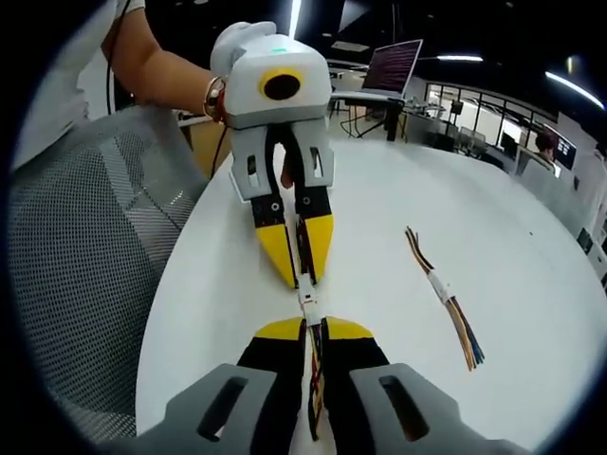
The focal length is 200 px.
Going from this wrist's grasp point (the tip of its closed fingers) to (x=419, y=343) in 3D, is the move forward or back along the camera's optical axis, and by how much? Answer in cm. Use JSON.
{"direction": "back", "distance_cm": 1.8}

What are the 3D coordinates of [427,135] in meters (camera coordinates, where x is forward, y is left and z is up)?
(3.605, -2.644, 2.167)

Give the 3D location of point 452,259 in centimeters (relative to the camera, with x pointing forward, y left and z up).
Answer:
(17.4, -15.3, -3.1)

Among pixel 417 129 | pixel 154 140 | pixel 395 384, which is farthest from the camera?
pixel 417 129

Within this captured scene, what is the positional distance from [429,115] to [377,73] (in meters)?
4.628

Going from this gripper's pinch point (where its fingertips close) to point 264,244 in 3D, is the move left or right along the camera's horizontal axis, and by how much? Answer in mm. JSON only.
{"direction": "left", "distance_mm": 43}

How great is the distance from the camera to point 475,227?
0.223 meters

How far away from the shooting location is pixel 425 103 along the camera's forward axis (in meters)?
3.740

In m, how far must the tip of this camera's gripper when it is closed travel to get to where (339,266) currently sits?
0.049

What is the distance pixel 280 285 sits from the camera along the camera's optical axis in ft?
0.497

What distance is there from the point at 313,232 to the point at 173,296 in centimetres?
12.9

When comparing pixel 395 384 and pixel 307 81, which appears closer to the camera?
pixel 395 384

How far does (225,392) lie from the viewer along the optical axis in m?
0.043

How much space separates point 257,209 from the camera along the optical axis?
13.5 centimetres

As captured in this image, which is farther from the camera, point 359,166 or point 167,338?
point 359,166

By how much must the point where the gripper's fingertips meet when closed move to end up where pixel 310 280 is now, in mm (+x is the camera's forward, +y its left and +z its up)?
(19, 11, 18)

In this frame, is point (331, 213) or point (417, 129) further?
point (417, 129)

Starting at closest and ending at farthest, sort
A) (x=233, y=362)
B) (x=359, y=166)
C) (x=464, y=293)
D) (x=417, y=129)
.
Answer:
(x=233, y=362) < (x=464, y=293) < (x=359, y=166) < (x=417, y=129)

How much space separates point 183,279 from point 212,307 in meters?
0.045

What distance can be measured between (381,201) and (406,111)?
480.0 centimetres

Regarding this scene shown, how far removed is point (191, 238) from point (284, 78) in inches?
7.03

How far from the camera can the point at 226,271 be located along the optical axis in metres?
0.159

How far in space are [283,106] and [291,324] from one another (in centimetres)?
13.8

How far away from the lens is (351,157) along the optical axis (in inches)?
15.90

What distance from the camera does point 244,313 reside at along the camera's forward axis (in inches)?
5.12

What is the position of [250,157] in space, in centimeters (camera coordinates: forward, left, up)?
(14.0, 4.5, 5.5)

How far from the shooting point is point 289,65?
8.8cm
